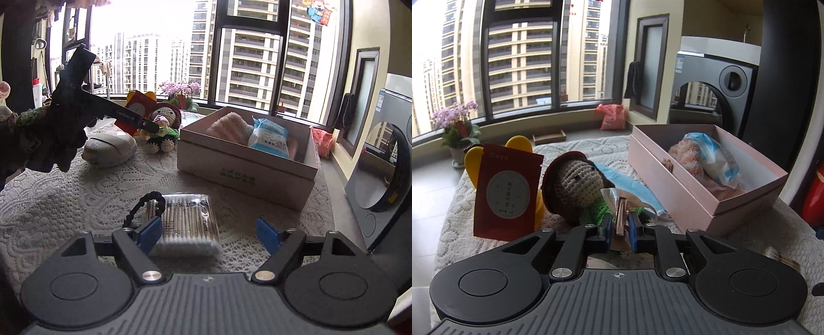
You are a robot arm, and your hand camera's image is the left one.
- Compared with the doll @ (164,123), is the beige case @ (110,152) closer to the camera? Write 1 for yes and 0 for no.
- 1
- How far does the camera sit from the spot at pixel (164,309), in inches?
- about 1.6 inches
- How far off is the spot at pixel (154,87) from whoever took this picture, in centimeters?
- about 215.3 centimeters
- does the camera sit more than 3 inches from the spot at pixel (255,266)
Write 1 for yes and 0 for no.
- 1
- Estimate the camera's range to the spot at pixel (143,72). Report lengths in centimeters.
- about 207.3 centimeters
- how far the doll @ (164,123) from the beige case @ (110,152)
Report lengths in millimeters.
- about 111 millimeters
